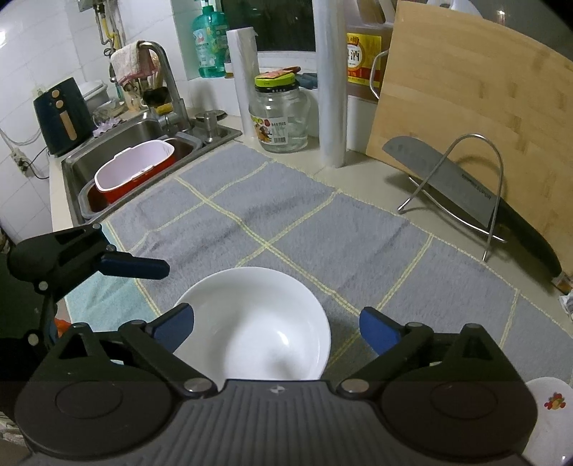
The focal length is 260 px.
1. How far off is the spot at pixel (x=164, y=355) from whoever took this picture? Round it.
7 centimetres
2. How far off is the spot at pixel (x=81, y=103) from whoever took this picture? Round it.
76 centimetres
3. How far off is the spot at pixel (x=106, y=194) from whoever took this picture? Round it.
47 centimetres
4. How far off is the spot at pixel (x=301, y=28) from whoever took this picture? Round it.
49 centimetres
